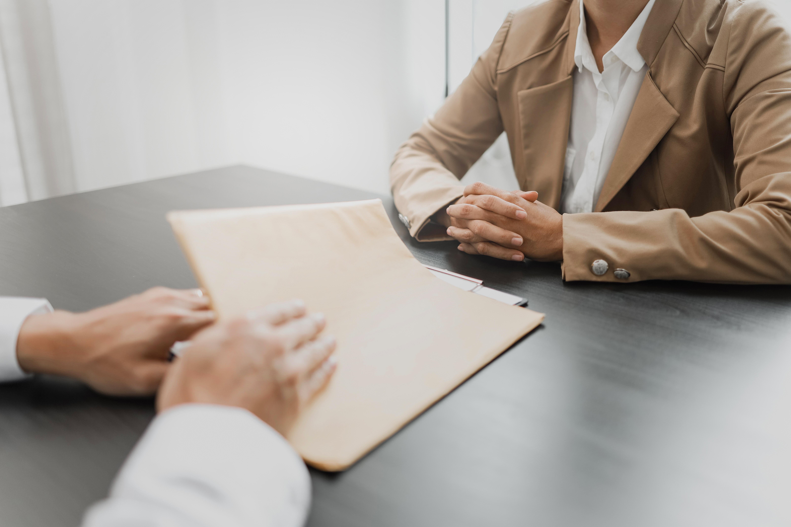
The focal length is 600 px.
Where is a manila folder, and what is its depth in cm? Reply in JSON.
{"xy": [357, 307], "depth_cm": 50.6}
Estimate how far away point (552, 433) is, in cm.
41.4
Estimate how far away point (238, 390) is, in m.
0.390
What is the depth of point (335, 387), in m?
0.435
